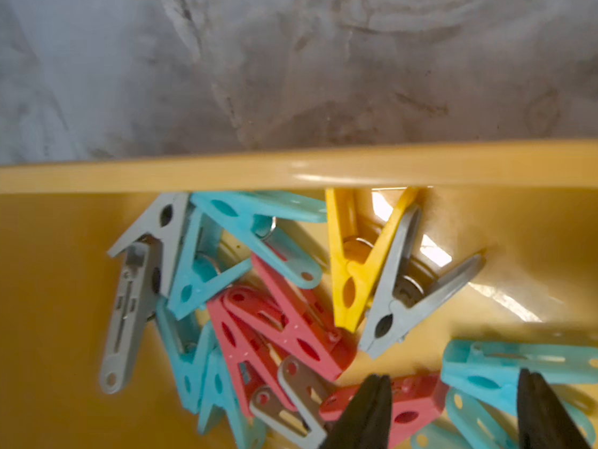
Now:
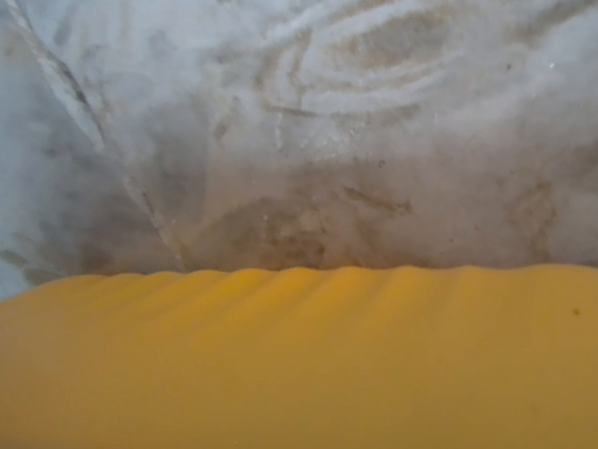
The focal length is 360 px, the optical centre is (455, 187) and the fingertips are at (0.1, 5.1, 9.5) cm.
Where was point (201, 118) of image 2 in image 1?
[285, 33]
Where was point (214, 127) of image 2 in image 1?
[295, 41]
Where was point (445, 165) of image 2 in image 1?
[477, 75]
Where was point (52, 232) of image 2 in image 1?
[141, 132]
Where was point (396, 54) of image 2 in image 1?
out of view
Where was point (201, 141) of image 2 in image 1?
[283, 53]
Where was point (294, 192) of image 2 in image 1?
[354, 97]
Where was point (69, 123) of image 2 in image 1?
[173, 36]
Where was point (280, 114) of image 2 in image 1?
[351, 31]
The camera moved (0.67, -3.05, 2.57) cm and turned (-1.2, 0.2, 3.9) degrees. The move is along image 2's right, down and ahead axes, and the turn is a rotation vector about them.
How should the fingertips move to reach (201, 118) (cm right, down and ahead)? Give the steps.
Same point in image 1: (285, 33)
Lens distortion: small, but non-square pixels can throw off triangulation
Depth by eye ≈ 9.8 cm
Right of the camera = (x - centre x) * depth / focal length = (201 - 455) * 9.8 / 360 = -6.9 cm
Down from the camera = (y - centre y) * depth / focal length = (118 - 187) * 9.8 / 360 = -1.9 cm
Offset = (right, down, depth) - fingertips = (-6.9, -1.9, 9.8) - (0.1, 5.1, 9.5) = (-7.0, -7.0, 0.3) cm
Between the fingers? no
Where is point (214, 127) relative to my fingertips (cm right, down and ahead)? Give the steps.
Same point in image 1: (295, 41)
Lens distortion: small, but non-square pixels can throw off triangulation
Depth by eye ≈ 9.8 cm
Right of the camera = (x - centre x) * depth / focal length = (214 - 455) * 9.8 / 360 = -6.6 cm
Down from the camera = (y - centre y) * depth / focal length = (127 - 187) * 9.8 / 360 = -1.6 cm
Offset = (right, down, depth) - fingertips = (-6.6, -1.6, 9.8) - (0.1, 5.1, 9.5) = (-6.7, -6.7, 0.3) cm
Between the fingers? no
